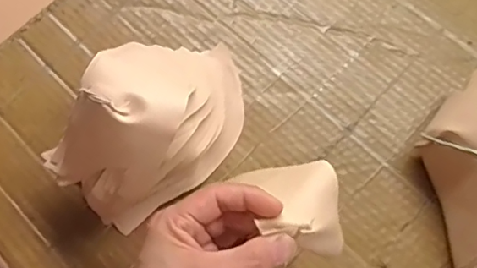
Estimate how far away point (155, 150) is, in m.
0.350
